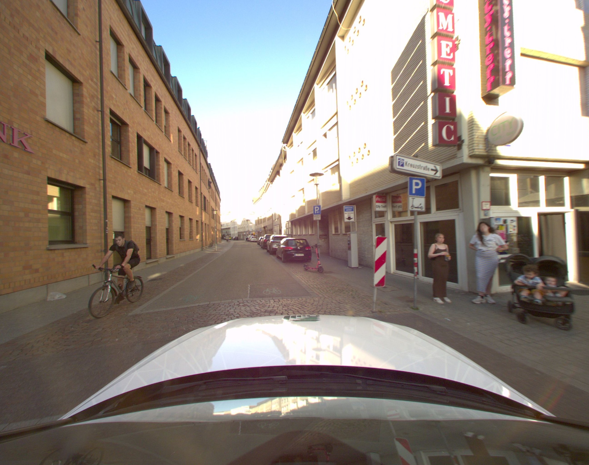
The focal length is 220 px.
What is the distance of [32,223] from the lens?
235 inches

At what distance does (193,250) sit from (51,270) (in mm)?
16434

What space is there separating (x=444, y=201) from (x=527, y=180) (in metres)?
3.72

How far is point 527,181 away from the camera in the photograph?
7.46 meters

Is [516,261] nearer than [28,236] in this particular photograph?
Yes

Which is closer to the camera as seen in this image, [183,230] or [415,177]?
[415,177]

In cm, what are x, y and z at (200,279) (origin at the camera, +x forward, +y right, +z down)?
(823, -367, 179)

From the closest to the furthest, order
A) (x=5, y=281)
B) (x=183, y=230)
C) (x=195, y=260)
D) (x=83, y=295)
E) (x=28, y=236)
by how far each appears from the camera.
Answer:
(x=5, y=281) < (x=28, y=236) < (x=83, y=295) < (x=195, y=260) < (x=183, y=230)

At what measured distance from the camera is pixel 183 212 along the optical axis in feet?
63.6

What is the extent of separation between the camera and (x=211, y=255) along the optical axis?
18.8m

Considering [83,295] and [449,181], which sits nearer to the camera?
[449,181]

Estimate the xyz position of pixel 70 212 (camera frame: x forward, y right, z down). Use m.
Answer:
(7.69, -7.97, -0.64)

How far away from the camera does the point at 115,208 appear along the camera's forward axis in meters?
10.1

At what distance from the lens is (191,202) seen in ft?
72.8

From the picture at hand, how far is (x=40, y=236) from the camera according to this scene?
20.3 feet

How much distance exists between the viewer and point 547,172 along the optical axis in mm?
6044

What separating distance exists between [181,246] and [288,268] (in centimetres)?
1247

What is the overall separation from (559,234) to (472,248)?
3490 millimetres

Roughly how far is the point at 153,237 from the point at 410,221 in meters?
14.4

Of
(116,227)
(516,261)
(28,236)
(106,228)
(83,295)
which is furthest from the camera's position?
(116,227)

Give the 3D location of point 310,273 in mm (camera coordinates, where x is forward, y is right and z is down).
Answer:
(9302, 520, 1754)

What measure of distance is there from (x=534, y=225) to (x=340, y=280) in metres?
5.48

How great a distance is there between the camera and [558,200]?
6.28 meters
